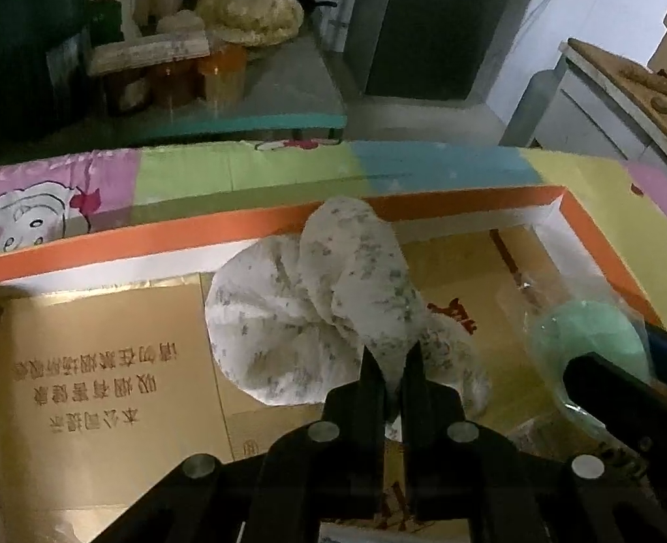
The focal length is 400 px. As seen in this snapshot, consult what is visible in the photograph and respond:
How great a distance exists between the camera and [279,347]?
12.4cm

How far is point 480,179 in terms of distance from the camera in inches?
9.27

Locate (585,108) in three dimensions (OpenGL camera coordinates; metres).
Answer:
(0.617, 0.407, -0.796)

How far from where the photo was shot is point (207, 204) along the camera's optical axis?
0.19 meters

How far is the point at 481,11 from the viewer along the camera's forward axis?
57.36 inches

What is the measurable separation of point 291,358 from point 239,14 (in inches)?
38.18

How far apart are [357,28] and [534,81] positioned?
928 millimetres

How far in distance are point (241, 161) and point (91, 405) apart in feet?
0.48

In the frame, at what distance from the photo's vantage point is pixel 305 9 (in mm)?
1484

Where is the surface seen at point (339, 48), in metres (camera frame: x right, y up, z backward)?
(-0.001, 1.181, -1.910)

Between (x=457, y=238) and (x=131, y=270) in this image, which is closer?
(x=131, y=270)

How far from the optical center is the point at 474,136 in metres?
1.75

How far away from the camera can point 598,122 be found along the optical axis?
76.6 centimetres

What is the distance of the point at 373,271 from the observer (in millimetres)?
99

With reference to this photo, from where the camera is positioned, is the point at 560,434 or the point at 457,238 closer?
the point at 560,434

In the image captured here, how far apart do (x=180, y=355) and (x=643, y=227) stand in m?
0.31

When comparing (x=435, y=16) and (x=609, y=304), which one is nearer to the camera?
(x=609, y=304)

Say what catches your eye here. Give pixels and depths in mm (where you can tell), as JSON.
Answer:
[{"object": "blue water jug", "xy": [34, 15]}, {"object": "white floral cloth", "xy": [360, 276], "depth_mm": 99}]
